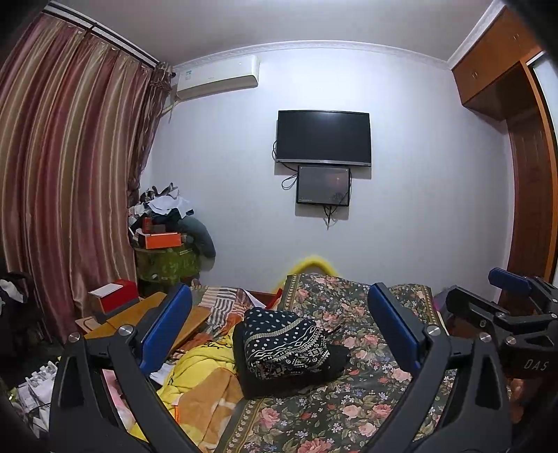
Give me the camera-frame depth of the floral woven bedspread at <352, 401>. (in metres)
0.333 metres
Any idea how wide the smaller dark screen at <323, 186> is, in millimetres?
402 millimetres
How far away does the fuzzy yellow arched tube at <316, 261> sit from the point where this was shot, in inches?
65.0 inches
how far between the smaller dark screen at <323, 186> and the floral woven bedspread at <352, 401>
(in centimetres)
138.0 centimetres
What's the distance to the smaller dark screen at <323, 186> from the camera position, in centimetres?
152.8 centimetres
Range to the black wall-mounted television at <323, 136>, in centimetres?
150.4 centimetres
